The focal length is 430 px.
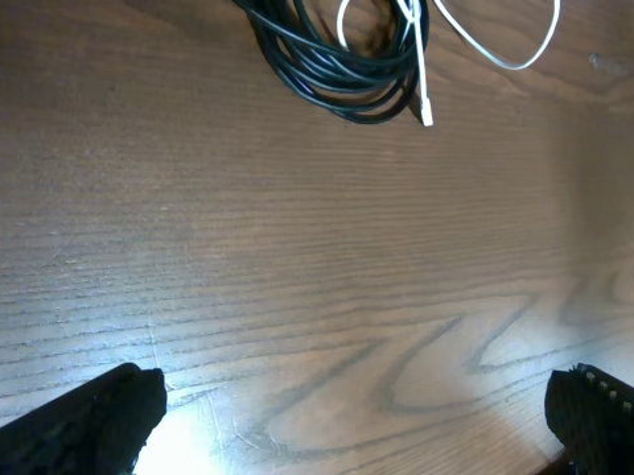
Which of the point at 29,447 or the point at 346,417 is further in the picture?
the point at 346,417

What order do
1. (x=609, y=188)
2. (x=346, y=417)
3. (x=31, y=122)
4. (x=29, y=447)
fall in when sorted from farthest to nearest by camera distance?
(x=609, y=188) > (x=346, y=417) > (x=31, y=122) > (x=29, y=447)

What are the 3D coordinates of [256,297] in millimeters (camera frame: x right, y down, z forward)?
(-33, 34, 246)

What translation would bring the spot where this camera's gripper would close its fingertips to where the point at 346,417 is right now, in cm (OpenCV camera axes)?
(1.2, 8.7, 19.1)

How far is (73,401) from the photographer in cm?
7.8

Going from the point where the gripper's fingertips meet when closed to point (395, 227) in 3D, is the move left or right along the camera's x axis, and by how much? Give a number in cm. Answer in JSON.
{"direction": "right", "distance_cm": 4.6}

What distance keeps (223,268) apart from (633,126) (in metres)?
0.49

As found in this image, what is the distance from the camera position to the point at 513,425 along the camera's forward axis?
38.5 cm

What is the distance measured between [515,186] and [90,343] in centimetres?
32.8

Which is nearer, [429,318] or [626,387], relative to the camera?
[626,387]

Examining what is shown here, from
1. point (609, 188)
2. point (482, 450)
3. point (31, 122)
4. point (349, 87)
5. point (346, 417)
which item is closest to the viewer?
point (31, 122)

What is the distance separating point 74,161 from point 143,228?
0.04 meters

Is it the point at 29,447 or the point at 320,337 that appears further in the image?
the point at 320,337

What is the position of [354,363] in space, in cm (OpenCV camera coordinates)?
(2.6, 8.4, 28.5)

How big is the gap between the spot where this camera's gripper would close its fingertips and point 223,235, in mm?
155

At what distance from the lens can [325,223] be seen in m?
0.27

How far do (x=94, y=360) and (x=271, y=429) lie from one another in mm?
107

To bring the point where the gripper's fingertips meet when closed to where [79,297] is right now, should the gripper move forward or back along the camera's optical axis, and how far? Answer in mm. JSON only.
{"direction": "forward", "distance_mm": 109}

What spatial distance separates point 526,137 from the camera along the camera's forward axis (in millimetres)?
359

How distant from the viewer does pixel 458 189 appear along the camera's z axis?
0.32m

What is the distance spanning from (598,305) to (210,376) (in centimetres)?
43.1

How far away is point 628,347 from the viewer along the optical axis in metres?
0.50

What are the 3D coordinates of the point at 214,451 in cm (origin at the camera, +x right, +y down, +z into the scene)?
(-5.6, 11.9, 24.2)

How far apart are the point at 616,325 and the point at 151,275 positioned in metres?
0.52

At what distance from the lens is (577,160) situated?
0.40m

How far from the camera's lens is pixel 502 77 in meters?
0.34

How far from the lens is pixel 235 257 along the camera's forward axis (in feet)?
0.78
